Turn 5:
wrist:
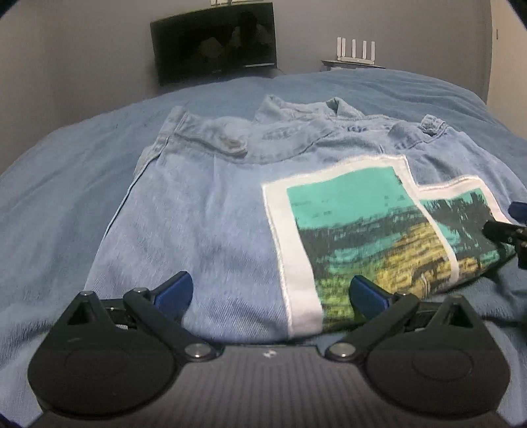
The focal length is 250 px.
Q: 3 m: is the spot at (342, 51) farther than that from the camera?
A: no
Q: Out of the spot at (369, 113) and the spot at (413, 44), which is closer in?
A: the spot at (369, 113)
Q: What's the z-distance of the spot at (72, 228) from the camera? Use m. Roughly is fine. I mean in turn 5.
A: 0.22 m
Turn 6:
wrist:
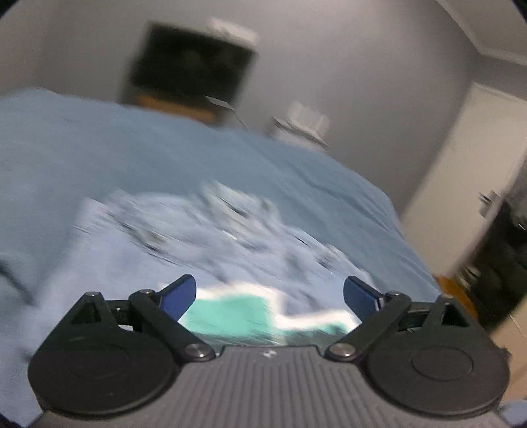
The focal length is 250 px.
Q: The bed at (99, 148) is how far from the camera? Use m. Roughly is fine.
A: 0.48 m
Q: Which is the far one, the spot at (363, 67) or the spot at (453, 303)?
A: the spot at (363, 67)
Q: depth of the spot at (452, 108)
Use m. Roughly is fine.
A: 2.13 m
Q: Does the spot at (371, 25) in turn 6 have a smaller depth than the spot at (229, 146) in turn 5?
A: no
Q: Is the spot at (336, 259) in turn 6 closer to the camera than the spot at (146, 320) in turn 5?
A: no
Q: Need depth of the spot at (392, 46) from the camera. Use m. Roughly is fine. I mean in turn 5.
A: 1.46 m
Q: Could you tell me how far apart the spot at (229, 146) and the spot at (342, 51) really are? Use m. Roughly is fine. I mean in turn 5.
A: 1.82 m
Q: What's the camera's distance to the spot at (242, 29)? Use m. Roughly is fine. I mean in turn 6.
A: 1.51 m
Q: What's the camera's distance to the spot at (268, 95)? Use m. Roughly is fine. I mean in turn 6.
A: 1.85 m
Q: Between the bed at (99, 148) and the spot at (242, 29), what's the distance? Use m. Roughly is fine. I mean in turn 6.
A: 1.72 m
